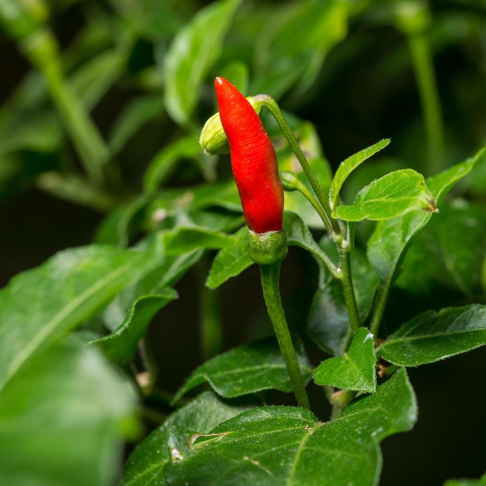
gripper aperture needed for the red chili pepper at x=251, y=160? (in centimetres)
0.8 cm.
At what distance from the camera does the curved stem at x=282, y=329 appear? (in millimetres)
191 mm.
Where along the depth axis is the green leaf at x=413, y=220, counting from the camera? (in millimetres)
204 mm.
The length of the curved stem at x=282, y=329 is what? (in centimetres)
2.6 cm.
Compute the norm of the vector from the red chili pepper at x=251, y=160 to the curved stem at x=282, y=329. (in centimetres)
3.1 cm.
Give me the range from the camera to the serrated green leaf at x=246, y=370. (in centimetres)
20.7 cm.
